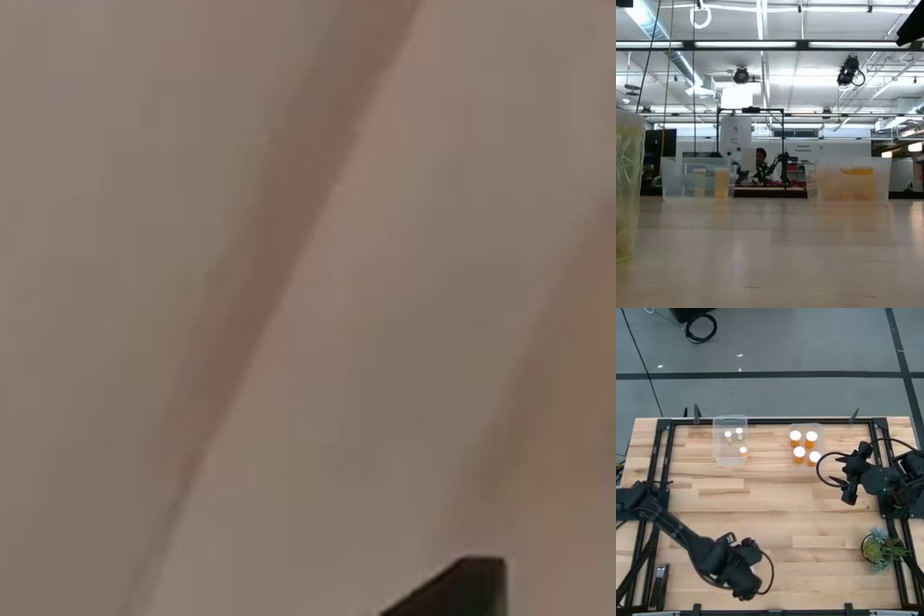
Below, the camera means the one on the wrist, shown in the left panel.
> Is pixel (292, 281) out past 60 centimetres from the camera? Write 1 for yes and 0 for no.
0
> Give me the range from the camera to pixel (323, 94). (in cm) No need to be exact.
Approximately 24 centimetres.
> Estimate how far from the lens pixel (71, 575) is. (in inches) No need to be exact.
About 10 inches from the camera.
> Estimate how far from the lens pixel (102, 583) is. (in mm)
Somewhere near 257 millimetres.
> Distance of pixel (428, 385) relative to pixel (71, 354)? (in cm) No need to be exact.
Somewhere around 7 centimetres.
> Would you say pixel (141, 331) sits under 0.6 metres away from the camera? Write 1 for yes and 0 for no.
1
